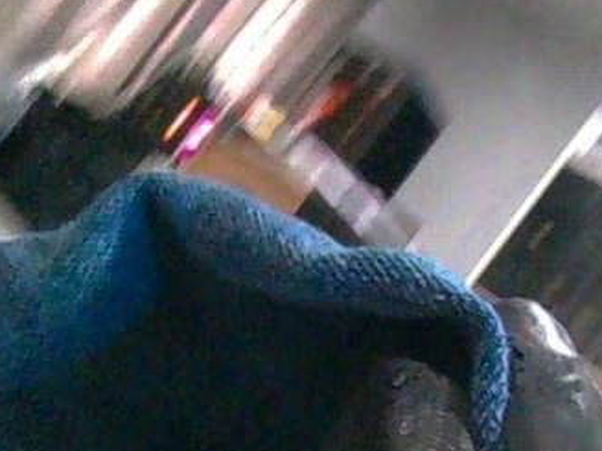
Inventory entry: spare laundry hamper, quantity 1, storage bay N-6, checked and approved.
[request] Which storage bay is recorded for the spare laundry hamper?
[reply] Bay N-6.
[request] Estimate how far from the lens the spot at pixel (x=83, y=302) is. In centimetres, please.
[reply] 9.3
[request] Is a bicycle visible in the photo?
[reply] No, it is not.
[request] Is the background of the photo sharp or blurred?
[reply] Blurred.
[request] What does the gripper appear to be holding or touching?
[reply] The gripper appears to be holding a piece of blue textured fabric.
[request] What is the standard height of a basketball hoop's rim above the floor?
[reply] The rim of a standard basketball hoop is 10 feet, or about 3.05 metres, above the floor.
